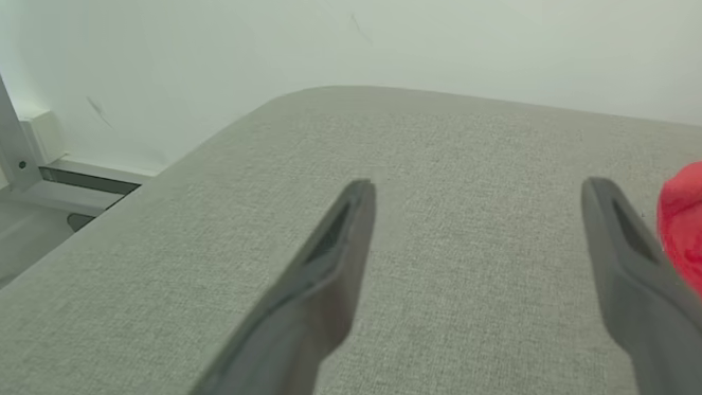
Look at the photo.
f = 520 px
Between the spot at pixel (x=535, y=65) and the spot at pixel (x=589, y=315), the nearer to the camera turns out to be the spot at pixel (x=589, y=315).
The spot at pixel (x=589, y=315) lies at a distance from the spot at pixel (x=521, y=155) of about 167 mm.
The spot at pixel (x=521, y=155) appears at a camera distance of 387 mm.
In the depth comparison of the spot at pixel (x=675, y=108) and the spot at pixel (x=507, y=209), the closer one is the spot at pixel (x=507, y=209).
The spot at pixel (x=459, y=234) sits 312 mm from the camera.
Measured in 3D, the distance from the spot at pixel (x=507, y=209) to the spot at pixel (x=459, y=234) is 42 mm.
